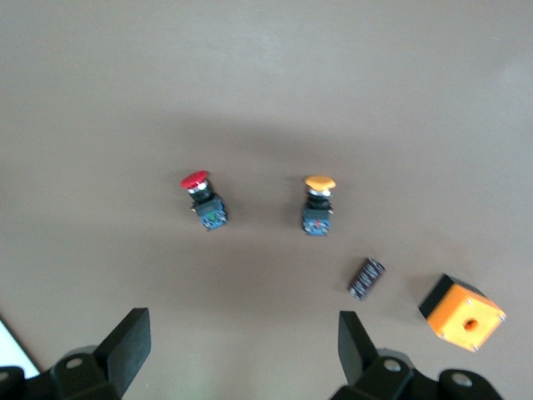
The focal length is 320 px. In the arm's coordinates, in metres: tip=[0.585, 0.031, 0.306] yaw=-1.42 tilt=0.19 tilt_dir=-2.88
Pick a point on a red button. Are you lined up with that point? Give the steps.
Red button: pixel (198, 177)
Going straight down, the gripper lands at: (253, 178)
Gap right in the picture: about -0.074 m
Gap up in the picture: about 0.008 m
Picture right, in the arm's axes = (cos(yaw), sin(yaw)) = (cos(-1.42), sin(-1.42)) = (0.150, -0.989)
Picture up, in the arm's axes = (-sin(yaw), cos(yaw)) = (0.989, 0.150)
Move = gap right * picture right + gap up * picture up = -0.074 * (0.150, -0.989) + 0.008 * (0.989, 0.150) = (-0.003, 0.074) m
Target = tip + move = (0.585, 0.031) + (-0.003, 0.074) = (0.582, 0.105) m
Distance to move = sqrt((-0.003)^2 + 0.074^2) = 0.074 m
Lined up (within 0.02 m)? 0.074 >= 0.02, so no
